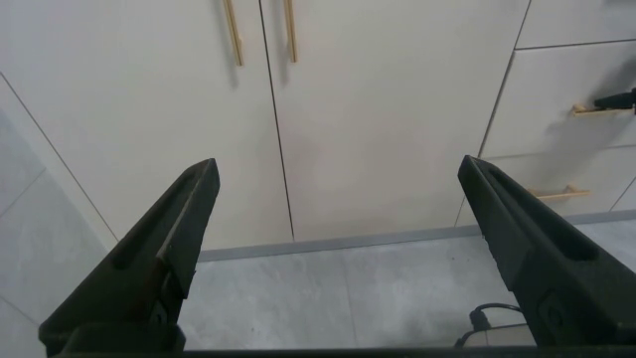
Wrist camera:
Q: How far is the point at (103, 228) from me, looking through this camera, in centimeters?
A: Its depth is about 69.3 centimeters.
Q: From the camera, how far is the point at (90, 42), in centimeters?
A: The point at (90, 42) sits about 46.6 centimeters away.
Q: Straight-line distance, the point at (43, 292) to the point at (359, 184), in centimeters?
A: About 62.3 centimeters apart.
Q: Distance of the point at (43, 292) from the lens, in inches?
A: Its depth is about 22.8 inches.
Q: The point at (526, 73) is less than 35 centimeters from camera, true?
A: no
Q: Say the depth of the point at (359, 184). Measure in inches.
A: Roughly 27.3 inches from the viewpoint.
